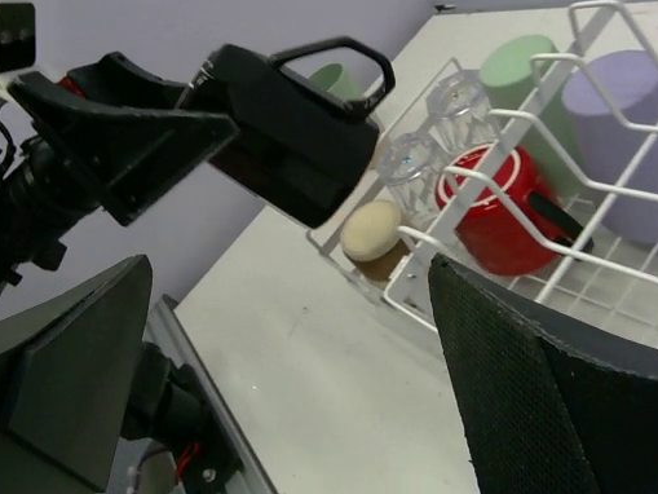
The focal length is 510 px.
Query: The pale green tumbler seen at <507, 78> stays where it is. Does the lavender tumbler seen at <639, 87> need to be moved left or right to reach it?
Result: left
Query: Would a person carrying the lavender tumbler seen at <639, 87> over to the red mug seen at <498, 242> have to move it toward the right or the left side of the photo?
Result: left
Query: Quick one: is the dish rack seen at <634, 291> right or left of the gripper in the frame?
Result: right
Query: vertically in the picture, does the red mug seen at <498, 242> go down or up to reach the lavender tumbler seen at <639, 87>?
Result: up
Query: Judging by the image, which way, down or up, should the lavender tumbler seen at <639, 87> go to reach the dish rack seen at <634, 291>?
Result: down
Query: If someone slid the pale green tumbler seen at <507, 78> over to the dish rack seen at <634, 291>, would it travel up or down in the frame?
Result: down
